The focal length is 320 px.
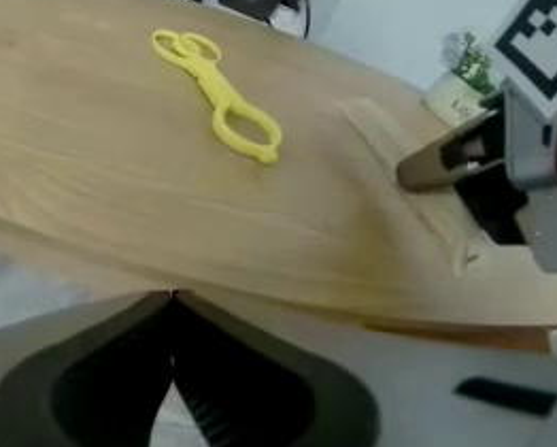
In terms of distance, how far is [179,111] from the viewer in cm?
25.3

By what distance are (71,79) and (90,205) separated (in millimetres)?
135

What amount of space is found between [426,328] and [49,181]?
11.18 inches

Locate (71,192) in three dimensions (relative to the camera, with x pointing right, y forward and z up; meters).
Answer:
(-0.119, 0.162, 0.013)

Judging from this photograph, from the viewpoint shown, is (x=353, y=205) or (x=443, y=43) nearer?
(x=353, y=205)

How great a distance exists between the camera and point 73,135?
18.4cm

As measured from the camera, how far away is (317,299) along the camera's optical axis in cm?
21.2

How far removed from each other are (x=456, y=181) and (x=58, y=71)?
330 millimetres

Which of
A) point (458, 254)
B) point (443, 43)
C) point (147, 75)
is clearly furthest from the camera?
point (443, 43)

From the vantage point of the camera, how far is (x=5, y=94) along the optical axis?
0.550 feet

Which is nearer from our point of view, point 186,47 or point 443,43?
point 186,47

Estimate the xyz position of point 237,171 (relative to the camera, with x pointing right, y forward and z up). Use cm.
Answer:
(-3.0, 24.3, 3.9)

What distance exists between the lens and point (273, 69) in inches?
15.57

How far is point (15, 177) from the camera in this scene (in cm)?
14.6

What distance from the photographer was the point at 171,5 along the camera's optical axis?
40.1cm

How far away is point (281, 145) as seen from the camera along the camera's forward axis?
0.959ft

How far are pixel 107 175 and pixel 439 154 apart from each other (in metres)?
0.231

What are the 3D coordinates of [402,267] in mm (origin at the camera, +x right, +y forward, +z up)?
(98, 270, -36)

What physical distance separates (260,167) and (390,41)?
0.647 m

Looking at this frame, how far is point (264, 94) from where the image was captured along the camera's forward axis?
1.112 ft

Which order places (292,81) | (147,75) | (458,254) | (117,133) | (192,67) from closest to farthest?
(117,133) < (147,75) < (192,67) < (458,254) < (292,81)

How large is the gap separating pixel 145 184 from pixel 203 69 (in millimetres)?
169

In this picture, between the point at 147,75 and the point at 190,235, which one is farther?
the point at 147,75
